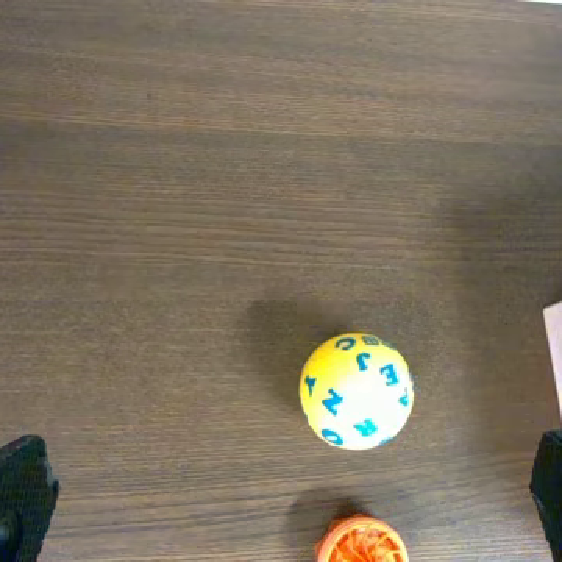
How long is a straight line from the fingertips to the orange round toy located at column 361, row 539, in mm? Roughly 226 mm.
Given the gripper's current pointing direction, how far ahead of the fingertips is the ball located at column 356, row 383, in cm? 14.9 cm.
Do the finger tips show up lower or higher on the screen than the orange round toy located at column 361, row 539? In the camera image, the finger tips appear higher than the orange round toy located at column 361, row 539.
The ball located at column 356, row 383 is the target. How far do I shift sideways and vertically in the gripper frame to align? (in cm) It's 3.1 cm to the right and 9.5 cm down.
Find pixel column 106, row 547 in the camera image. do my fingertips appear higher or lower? The fingertips are higher in the camera image.
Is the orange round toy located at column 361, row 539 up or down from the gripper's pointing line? The gripper should go down.
